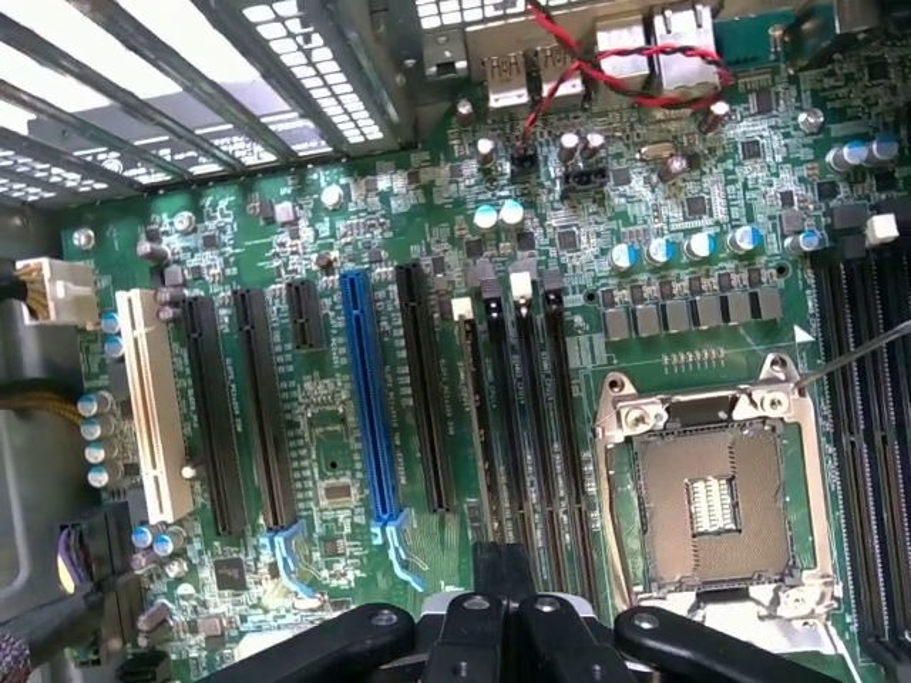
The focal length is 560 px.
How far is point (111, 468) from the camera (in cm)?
21.5
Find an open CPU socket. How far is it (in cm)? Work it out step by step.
Pixel: (709, 500)
Endpoints: (606, 523), (825, 497)
Span in the image = sqrt((825 - 606)^2 + (523 - 497)^2) = 221 px
True span: about 7.7 cm
Depth = focal length * true span / span in the image = 560 * 7.7 / 221 = 19.5 cm
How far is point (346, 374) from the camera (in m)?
0.211
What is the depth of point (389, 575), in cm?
21.2
